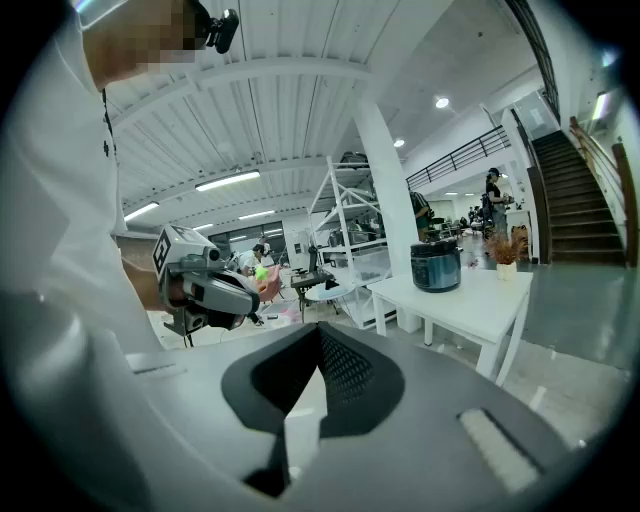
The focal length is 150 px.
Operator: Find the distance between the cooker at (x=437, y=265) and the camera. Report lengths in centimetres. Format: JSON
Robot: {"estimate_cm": 59}
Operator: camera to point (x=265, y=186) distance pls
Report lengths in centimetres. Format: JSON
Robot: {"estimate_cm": 374}
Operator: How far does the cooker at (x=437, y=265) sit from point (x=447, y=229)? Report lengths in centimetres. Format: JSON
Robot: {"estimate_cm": 621}
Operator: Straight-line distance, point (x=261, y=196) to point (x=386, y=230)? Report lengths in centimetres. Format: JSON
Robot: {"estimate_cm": 401}
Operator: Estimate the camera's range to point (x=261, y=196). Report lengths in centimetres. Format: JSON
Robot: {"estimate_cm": 431}
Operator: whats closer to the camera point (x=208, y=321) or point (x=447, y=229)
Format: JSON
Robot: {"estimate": "point (x=208, y=321)"}
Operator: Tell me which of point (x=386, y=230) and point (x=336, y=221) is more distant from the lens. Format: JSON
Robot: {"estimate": "point (x=336, y=221)"}
